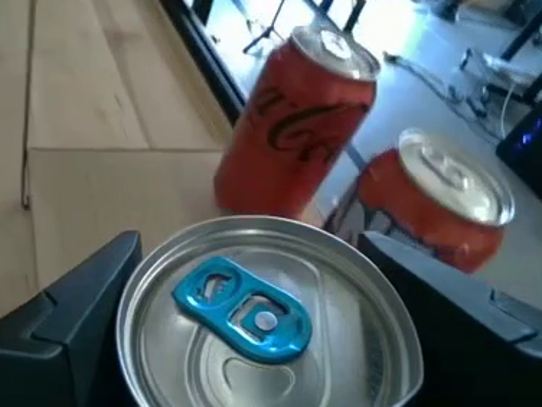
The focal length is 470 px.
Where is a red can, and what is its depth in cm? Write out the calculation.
Position in the image: (313, 97)
Edge pixels: (247, 103), (342, 149)
Span in pixels = √((342 − 247)² + (149 − 103)²) = 106 px
Physical span ≈ 5.9 cm
Distance = focal length × physical span / span in pixels = 470 × 5.9 / 106 = 26.2 cm
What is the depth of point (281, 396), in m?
0.076
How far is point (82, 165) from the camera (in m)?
0.304
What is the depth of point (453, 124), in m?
2.716
